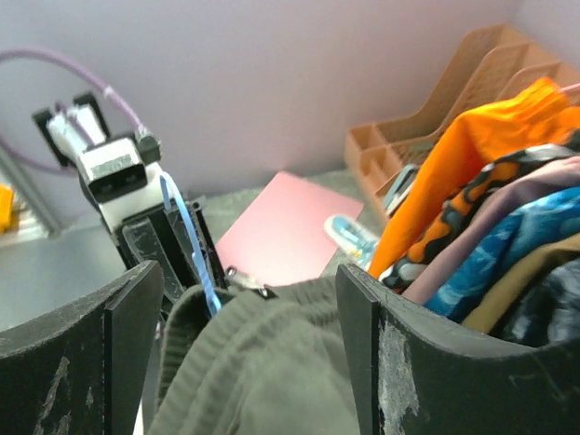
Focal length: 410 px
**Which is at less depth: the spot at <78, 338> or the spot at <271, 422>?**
the spot at <78, 338>

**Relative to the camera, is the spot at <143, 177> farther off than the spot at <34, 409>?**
yes

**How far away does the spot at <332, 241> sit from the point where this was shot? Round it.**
approximately 33in

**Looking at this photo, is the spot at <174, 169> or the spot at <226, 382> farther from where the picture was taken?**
the spot at <174, 169>

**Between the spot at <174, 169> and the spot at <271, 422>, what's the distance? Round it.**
approximately 29in

